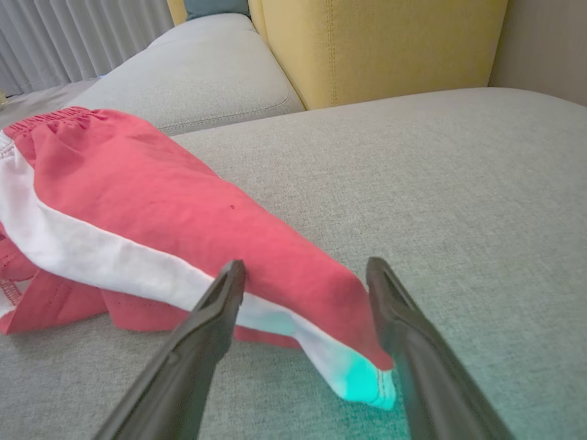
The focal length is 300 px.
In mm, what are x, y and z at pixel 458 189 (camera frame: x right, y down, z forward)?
(110, -20, 200)

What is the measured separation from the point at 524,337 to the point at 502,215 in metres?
0.082

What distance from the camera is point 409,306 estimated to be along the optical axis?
0.081m

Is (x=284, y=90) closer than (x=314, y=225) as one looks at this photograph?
No

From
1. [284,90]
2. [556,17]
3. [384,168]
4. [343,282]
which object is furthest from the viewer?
[284,90]

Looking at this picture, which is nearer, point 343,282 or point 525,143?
point 343,282

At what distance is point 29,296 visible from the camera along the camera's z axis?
145mm

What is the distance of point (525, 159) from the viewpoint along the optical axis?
0.221m

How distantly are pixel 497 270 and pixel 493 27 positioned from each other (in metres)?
0.501

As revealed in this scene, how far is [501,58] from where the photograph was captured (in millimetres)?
499

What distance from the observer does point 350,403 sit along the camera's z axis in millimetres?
112

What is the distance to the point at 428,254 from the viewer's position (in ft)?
0.525

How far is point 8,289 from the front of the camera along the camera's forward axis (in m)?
0.164

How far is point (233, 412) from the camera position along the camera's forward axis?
11.3 cm

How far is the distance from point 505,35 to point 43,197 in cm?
63.8

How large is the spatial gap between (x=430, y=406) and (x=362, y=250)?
111mm

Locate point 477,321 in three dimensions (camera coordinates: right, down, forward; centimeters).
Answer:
(8.2, 4.5, 12.8)

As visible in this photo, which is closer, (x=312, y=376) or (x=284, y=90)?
(x=312, y=376)

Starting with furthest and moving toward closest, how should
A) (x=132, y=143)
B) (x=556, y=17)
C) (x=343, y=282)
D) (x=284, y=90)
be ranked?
(x=284, y=90), (x=556, y=17), (x=132, y=143), (x=343, y=282)

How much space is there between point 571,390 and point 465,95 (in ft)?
1.181

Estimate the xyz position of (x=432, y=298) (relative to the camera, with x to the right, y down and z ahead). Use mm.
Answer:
(67, 38, 140)

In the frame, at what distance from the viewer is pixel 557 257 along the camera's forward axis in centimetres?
14.8

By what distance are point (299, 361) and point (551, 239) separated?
0.150 metres
